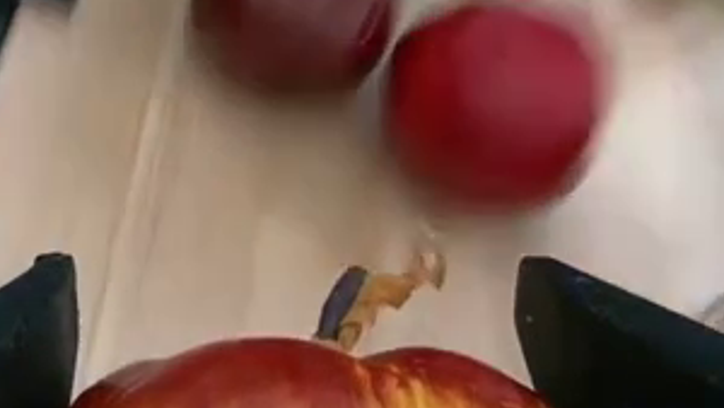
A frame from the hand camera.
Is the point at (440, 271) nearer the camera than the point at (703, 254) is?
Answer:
yes
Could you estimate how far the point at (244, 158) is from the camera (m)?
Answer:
around 0.297 meters
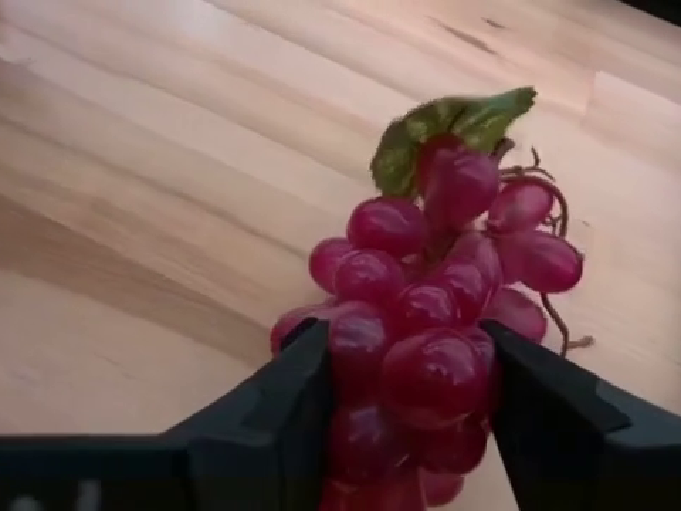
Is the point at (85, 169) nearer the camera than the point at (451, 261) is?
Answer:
no
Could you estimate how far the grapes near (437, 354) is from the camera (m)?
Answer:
around 0.083 meters
